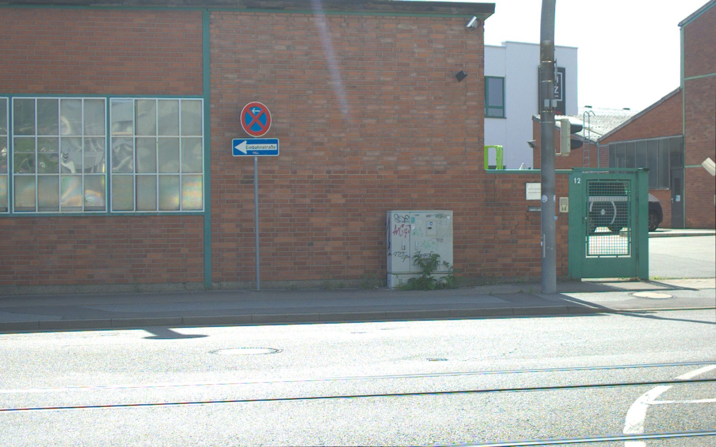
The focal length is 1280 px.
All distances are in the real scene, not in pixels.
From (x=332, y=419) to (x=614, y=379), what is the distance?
300 centimetres

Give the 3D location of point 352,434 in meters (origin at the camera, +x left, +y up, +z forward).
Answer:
(0.02, -1.40, 8.36)

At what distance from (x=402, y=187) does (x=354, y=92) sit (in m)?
1.89

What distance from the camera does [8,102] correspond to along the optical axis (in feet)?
70.5

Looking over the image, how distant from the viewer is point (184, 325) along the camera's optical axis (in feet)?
60.3

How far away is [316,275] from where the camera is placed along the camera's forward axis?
22499 millimetres

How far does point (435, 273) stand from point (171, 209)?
186 inches

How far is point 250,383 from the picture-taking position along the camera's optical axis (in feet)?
36.1

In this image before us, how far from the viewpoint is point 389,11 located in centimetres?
2247

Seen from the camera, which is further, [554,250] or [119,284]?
[554,250]

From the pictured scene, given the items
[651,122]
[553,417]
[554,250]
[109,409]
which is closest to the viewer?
[553,417]

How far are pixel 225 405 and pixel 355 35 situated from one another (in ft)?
45.0

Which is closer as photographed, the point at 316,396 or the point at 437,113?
the point at 316,396

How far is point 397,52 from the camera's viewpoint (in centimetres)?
2272

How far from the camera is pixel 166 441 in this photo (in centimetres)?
828

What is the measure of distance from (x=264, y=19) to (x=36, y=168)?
467 centimetres

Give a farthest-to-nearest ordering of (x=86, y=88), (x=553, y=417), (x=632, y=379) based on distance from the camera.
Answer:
1. (x=86, y=88)
2. (x=632, y=379)
3. (x=553, y=417)

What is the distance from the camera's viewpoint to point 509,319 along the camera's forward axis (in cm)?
1881

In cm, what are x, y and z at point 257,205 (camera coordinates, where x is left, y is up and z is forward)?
(170, 24, 2229)

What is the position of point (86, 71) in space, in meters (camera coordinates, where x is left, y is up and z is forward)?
(4.57, 2.50, 21.71)

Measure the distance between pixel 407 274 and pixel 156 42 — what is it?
588 cm

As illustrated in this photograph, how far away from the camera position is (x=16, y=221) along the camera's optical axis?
21.5m
